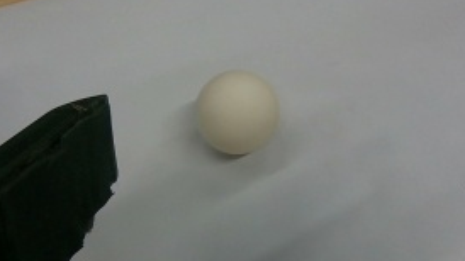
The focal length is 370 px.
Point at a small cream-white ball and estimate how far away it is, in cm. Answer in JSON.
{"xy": [236, 114], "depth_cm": 16.2}
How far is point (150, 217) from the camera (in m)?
0.164
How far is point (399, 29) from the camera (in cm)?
24.9
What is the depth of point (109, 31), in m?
0.233
